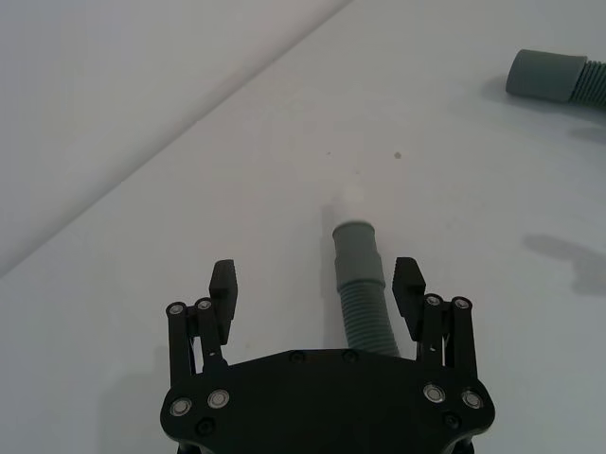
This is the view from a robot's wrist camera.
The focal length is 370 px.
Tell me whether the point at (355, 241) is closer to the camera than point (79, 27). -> yep
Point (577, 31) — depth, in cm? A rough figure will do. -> 31
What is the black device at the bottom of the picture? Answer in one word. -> Gripper
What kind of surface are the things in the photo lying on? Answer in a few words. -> A plain, pale, smooth surface
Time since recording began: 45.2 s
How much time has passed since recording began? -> 45.2 seconds have passed since recording began.
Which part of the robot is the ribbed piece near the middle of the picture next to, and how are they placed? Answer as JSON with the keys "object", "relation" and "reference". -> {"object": "ribbed piece", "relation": "between", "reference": "gripper fingers"}
